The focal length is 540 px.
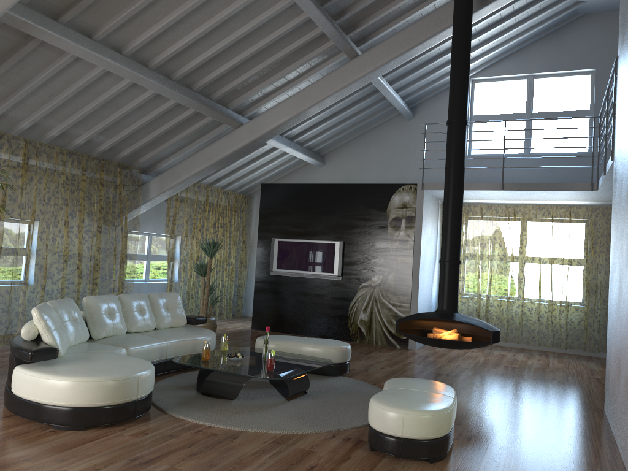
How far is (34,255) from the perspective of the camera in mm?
10775

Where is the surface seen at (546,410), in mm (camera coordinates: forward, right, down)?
(5193, 2222, 1672)

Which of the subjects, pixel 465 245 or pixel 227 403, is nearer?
pixel 227 403

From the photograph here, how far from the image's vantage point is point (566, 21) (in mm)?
9359

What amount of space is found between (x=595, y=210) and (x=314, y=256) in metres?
9.01

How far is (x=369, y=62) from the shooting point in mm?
7363

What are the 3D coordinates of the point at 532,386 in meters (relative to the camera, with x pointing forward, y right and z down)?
(6.25, 2.51, 1.74)

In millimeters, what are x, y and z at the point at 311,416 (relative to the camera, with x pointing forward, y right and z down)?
(4440, -18, 1479)

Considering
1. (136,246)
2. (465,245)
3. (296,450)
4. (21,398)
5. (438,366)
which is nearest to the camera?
(296,450)

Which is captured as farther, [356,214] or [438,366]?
[356,214]

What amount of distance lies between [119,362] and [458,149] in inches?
167

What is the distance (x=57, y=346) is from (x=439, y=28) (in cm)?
576

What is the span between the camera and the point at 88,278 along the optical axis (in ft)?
39.1

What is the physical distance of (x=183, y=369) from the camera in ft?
19.2

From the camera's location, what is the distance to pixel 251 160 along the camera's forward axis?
10.2 meters

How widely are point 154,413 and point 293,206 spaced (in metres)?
5.57

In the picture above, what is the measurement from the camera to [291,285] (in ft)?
30.8

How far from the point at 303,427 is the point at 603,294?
12276mm

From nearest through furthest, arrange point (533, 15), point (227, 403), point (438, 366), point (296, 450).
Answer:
point (296, 450) → point (227, 403) → point (438, 366) → point (533, 15)

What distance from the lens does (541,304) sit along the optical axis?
1380 centimetres

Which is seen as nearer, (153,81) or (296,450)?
(296,450)

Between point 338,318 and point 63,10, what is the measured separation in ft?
19.3

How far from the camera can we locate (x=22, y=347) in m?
4.04
